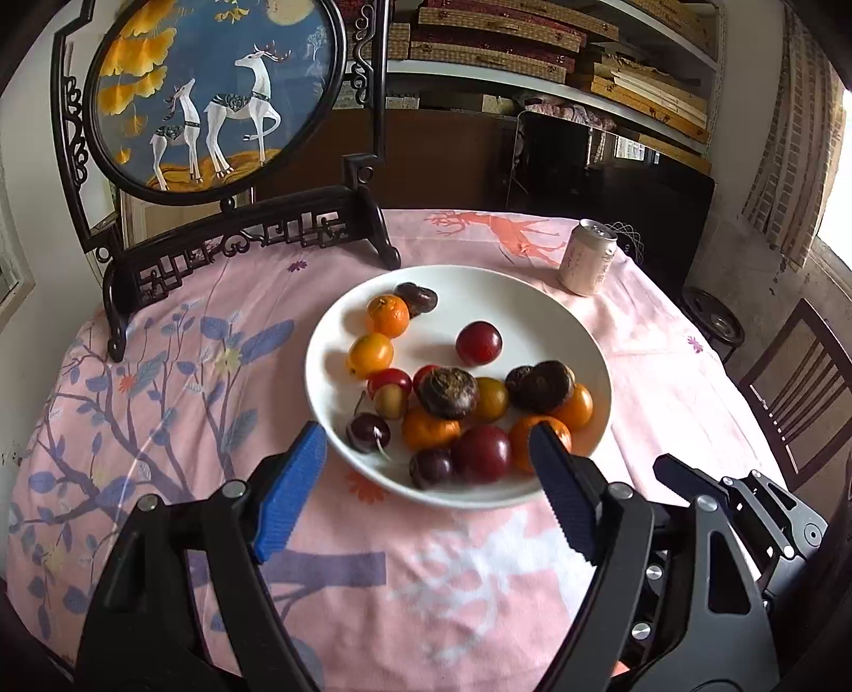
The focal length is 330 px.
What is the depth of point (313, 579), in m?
0.153
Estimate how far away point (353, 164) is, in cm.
35.5
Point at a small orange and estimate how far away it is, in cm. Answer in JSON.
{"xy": [424, 431], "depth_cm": 20.5}
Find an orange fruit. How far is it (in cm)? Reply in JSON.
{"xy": [388, 318], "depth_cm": 28.0}
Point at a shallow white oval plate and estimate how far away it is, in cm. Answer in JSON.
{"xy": [537, 328], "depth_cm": 31.9}
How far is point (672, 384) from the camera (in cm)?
28.5
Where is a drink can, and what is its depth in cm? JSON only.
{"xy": [590, 250], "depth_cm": 35.3}
